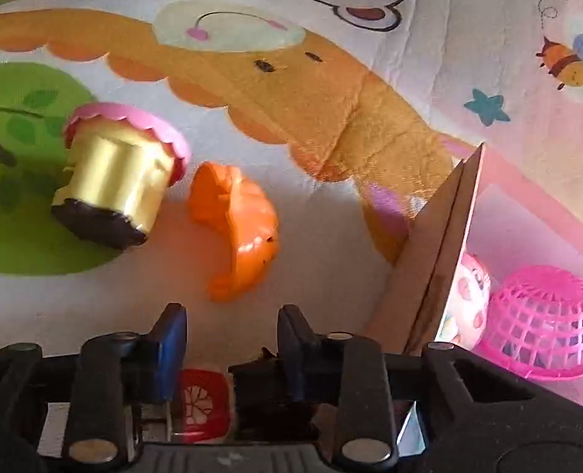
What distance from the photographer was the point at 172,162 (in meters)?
0.182

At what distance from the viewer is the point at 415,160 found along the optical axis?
0.998ft

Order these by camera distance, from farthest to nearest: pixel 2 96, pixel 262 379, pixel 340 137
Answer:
pixel 340 137 > pixel 2 96 > pixel 262 379

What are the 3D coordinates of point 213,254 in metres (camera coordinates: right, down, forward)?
(-0.035, 0.008, 0.204)

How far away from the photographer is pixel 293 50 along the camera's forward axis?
345mm

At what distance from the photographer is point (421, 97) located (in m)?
0.397

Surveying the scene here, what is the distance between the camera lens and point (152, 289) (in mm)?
184

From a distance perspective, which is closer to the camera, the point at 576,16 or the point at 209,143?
the point at 209,143

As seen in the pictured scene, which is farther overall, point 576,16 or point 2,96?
point 576,16

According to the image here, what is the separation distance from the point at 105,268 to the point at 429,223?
0.150m

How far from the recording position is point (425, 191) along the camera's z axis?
288 mm

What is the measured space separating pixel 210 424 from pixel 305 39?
1.107 feet

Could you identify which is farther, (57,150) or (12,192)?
(57,150)

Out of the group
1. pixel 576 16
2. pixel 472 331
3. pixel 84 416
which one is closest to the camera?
pixel 84 416

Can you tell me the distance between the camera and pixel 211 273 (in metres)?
0.199

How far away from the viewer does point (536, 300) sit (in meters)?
0.194

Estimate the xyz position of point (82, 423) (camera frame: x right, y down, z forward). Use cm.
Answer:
(-3.0, 2.9, 6.0)

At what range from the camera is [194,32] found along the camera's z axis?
12.03 inches

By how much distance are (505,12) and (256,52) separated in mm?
290

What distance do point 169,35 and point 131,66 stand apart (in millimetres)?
51

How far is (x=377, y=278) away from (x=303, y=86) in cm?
15.3

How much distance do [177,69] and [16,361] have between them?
234 millimetres

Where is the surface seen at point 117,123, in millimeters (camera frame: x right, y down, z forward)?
(-66, -43, 164)
